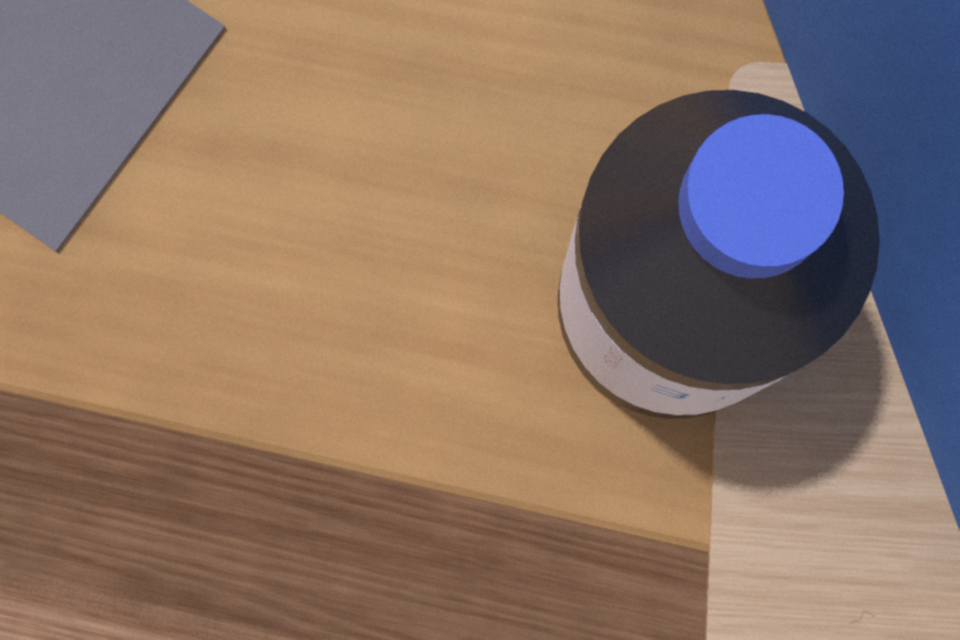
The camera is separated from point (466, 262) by 41.6 cm.
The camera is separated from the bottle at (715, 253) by 27.9 cm.
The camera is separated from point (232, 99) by 42.3 cm.
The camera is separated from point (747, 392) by 34.1 cm.
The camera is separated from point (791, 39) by 41.1 cm.
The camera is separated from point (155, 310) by 41.4 cm.
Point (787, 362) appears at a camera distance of 31.1 cm.
